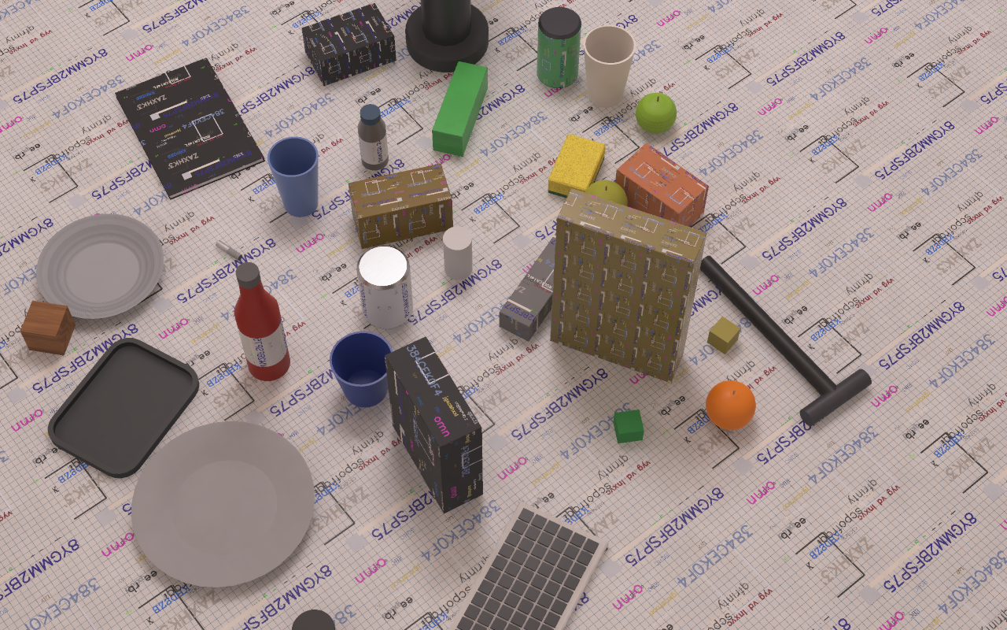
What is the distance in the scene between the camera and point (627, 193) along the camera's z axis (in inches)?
92.60

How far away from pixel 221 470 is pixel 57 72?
78.0cm

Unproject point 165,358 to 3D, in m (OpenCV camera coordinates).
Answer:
(-0.474, 0.061, 2.221)

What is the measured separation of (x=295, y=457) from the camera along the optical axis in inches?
83.99

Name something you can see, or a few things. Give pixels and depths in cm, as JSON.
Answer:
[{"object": "bottle", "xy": [372, 138], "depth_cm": 234.9}]

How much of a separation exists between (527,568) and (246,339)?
0.486m

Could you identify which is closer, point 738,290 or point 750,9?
point 738,290

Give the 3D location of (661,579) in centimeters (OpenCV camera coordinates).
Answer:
(20.6, 34.4, 206.2)

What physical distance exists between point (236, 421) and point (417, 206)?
40.6 centimetres

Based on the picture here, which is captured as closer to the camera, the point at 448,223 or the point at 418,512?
the point at 418,512

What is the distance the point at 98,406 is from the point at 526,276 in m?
0.625

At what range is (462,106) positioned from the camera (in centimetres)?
241.9

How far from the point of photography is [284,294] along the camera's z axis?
90.37 inches

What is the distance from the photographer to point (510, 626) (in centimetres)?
200.9

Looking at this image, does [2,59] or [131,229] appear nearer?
[131,229]

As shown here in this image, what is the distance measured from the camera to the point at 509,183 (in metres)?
2.404

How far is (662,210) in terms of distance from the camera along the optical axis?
7.595ft

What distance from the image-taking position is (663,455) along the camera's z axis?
2158mm
